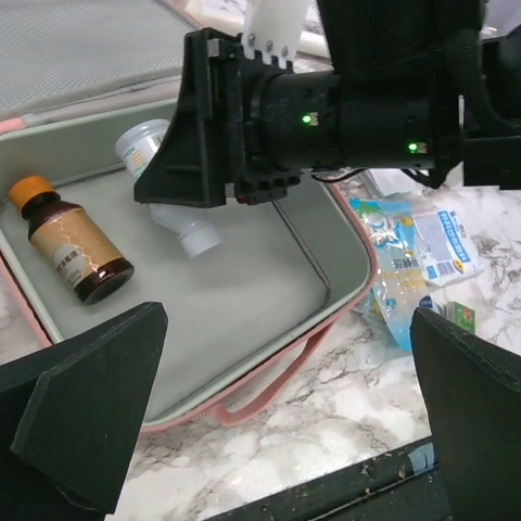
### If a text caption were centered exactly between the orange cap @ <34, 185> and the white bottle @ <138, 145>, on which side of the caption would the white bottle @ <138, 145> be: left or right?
right

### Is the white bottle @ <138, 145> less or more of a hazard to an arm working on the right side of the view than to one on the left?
less

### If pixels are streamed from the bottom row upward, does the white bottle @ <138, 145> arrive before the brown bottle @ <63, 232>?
no

